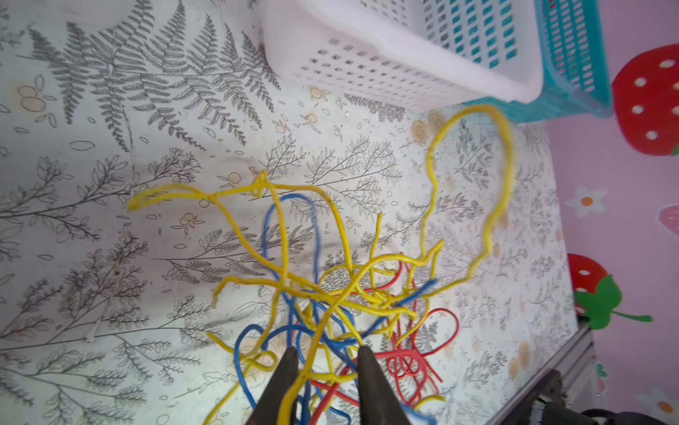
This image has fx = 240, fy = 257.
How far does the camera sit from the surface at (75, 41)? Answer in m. It's about 0.139 m away.
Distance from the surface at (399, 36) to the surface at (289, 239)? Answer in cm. It comes to 14.4 cm.
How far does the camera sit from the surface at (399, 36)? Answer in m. 0.123 m.
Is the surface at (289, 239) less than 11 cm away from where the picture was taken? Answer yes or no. No.
